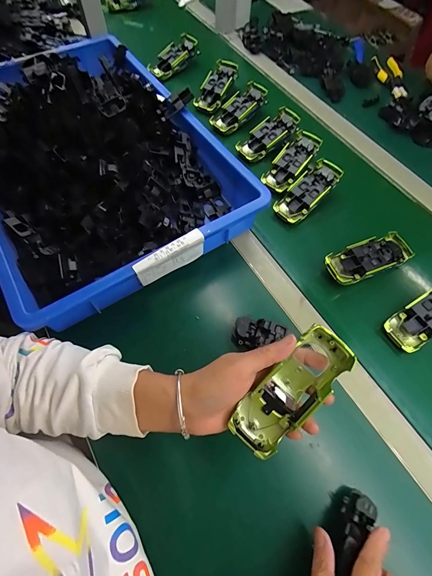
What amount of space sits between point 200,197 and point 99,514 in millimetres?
442

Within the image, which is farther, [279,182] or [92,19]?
[92,19]

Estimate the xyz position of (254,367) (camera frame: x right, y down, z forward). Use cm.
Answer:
(3.5, 7.2, 26.8)

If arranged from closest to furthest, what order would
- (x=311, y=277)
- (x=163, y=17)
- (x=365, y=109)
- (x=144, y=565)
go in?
(x=144, y=565) < (x=311, y=277) < (x=365, y=109) < (x=163, y=17)

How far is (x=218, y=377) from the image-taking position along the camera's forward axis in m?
0.26

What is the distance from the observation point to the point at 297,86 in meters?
0.70

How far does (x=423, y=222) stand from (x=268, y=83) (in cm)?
50.2

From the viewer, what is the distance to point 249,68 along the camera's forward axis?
2.425ft

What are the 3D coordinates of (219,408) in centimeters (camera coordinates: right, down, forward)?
(0.3, 11.2, 27.2)

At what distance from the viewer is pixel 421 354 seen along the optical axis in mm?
408

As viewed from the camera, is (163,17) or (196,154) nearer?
(196,154)

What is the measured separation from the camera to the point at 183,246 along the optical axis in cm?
38.6

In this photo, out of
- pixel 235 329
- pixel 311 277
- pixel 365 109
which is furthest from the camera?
pixel 365 109

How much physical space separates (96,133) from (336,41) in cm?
73.9

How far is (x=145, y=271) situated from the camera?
380 millimetres

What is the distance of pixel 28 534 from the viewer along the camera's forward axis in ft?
0.63

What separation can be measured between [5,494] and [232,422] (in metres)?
0.18

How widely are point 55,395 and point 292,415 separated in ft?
0.76

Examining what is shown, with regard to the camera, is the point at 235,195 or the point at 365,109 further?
the point at 365,109

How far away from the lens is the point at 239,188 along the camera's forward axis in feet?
1.64

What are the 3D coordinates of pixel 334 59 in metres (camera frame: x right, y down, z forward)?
(0.294, -0.567, 0.730)

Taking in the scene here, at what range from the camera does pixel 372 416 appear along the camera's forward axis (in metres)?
0.37

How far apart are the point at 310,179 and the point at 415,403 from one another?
0.38 m
